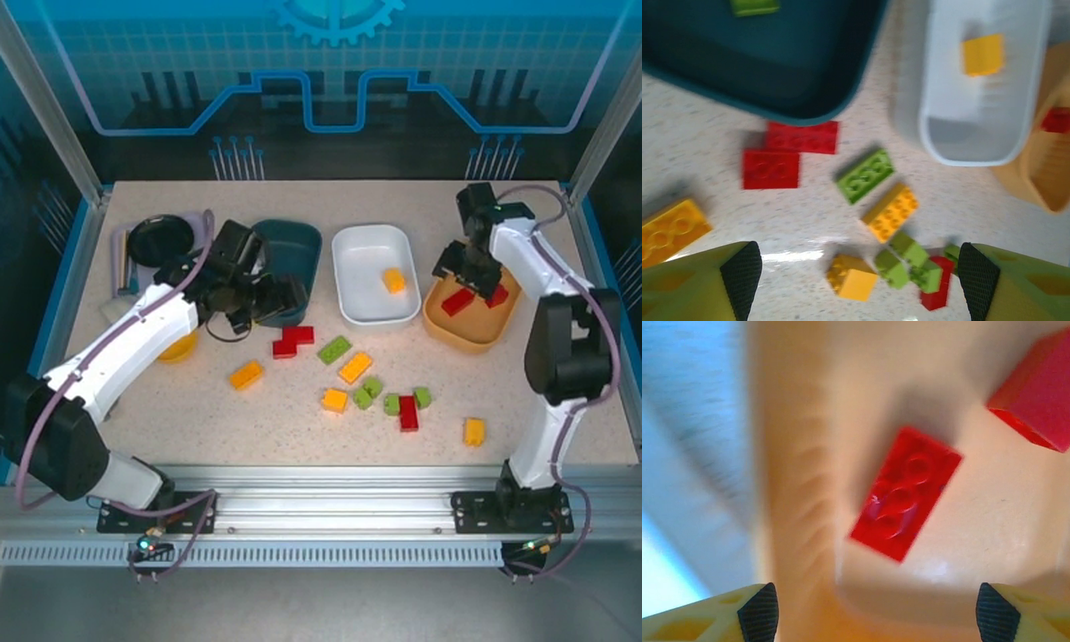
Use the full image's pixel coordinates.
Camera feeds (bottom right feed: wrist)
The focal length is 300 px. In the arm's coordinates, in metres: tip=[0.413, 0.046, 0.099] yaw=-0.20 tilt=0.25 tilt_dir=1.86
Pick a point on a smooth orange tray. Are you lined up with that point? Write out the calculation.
Smooth orange tray: at (801, 452)
Spot straight below the gripper: (890, 527)
Error right in the image ≈ -0.041 m
Error up in the image ≈ 0.039 m
Image right, in the arm's axes = (cos(yaw), sin(yaw)) = (cos(-0.20), sin(-0.20)) = (0.980, -0.199)
Image up, in the arm's axes = (-sin(yaw), cos(yaw)) = (0.199, 0.980)
Move = error right × image right + error up × image up = -0.041 × (0.980, -0.199) + 0.039 × (0.199, 0.980) = (-0.032, 0.046) m
New position = tip + move = (0.413, 0.046) + (-0.032, 0.046) = (0.381, 0.092) m
Length of the move = √((-0.032)² + 0.046²) = 0.056 m
Lined up (within 0.02 m)? 0.056 ≥ 0.02, so no
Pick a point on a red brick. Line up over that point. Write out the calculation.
Red brick: at (906, 493)
Spot straight below the gripper: (890, 527)
Error right in the image ≈ 0.008 m
Error up in the image ≈ 0.018 m
Image right, in the arm's axes = (cos(yaw), sin(yaw)) = (cos(-0.20), sin(-0.20)) = (0.980, -0.199)
Image up, in the arm's axes = (-sin(yaw), cos(yaw)) = (0.199, 0.980)
Move = error right × image right + error up × image up = 0.008 × (0.980, -0.199) + 0.018 × (0.199, 0.980) = (0.011, 0.016) m
New position = tip + move = (0.413, 0.046) + (0.011, 0.016) = (0.424, 0.062) m
Length of the move = √(0.011² + 0.016²) = 0.019 m
Lined up before moving (within 0.02 m)? 0.019 < 0.02, so yes
